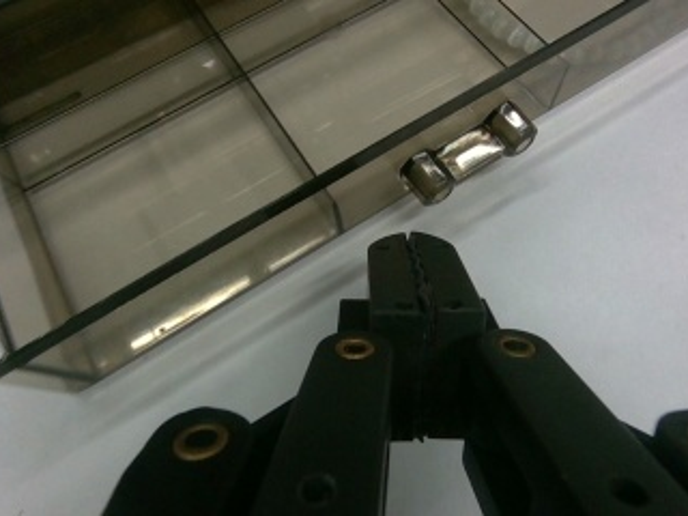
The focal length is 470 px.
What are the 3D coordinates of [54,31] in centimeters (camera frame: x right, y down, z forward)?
(-10.1, -8.0, 16.7)

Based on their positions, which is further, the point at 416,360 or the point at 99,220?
the point at 99,220

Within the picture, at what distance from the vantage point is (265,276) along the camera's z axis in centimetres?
12.5

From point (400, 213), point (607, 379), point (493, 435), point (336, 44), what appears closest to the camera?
point (493, 435)

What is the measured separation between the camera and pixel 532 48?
144 mm

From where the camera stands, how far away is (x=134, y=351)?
12.0cm

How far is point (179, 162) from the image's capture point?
0.467 feet

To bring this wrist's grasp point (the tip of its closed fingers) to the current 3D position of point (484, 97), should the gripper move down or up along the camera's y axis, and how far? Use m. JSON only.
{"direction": "up", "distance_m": 0.045}

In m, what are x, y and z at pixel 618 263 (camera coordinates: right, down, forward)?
(0.070, 0.001, 0.115)

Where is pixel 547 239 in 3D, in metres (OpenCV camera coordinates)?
(0.053, -0.005, 0.120)

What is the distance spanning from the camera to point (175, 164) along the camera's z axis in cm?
14.2

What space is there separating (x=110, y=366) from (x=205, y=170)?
0.060 m

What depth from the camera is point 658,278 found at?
113 mm

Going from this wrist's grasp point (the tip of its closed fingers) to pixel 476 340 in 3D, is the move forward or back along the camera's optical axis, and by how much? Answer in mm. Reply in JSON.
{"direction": "back", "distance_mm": 43}

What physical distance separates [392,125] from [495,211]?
0.040 meters

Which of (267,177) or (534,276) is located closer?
(534,276)

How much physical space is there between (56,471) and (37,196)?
0.260 ft

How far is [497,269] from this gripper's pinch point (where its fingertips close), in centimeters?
2.6

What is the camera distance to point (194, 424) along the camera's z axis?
0.193 feet

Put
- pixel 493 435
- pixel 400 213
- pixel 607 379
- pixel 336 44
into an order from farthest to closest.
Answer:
pixel 336 44 > pixel 400 213 > pixel 607 379 > pixel 493 435

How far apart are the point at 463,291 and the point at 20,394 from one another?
115mm

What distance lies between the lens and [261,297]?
12.3 centimetres

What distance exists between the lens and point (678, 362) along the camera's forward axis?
105 mm

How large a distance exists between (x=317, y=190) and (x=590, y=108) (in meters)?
0.090

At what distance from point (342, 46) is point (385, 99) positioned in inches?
1.06

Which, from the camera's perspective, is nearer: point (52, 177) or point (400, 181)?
point (400, 181)

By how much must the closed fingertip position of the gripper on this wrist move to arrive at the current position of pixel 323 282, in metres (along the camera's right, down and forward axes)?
(-0.020, -0.001, 0.010)
